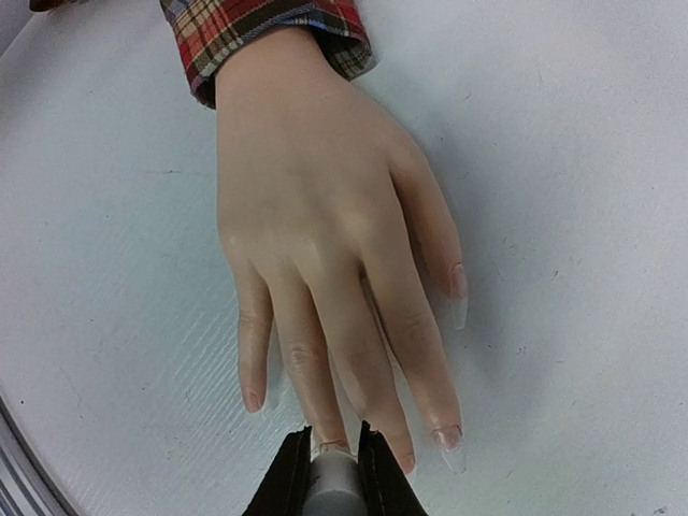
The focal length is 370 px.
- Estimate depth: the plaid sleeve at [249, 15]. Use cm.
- 13.0 cm
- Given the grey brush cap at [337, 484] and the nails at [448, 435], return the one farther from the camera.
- The nails
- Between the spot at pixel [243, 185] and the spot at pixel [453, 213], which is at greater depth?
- The spot at pixel [453, 213]
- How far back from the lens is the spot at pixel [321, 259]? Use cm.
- 12.0 cm
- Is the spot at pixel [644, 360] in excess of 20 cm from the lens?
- No
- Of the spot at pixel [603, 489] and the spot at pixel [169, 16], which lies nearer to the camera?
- The spot at pixel [603, 489]
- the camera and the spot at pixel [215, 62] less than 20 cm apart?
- Yes
